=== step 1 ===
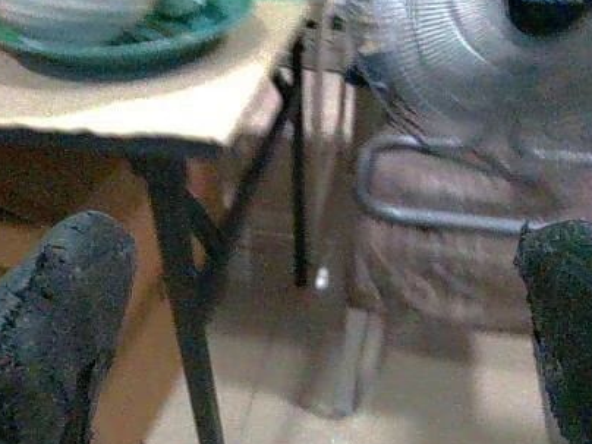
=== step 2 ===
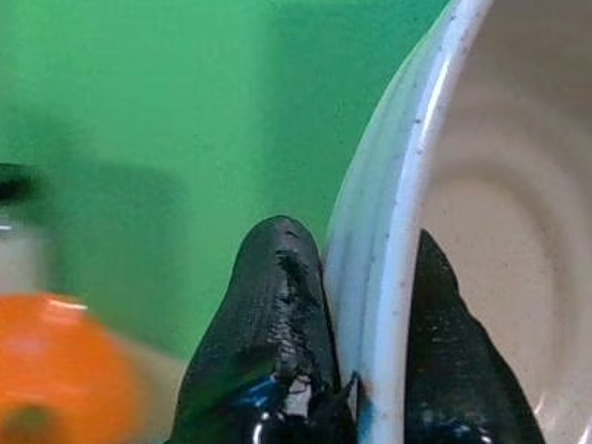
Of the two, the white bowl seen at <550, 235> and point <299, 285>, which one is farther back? white bowl seen at <550, 235>
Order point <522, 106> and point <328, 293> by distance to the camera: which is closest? point <328, 293>
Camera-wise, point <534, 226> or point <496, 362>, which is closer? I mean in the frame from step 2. point <496, 362>
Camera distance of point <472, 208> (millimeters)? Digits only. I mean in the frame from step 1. 733
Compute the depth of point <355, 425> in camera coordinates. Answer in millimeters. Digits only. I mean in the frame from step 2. 61
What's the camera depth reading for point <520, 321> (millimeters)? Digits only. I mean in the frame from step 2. 147
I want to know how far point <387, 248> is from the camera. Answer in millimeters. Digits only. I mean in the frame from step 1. 719
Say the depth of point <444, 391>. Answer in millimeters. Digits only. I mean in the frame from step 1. 964
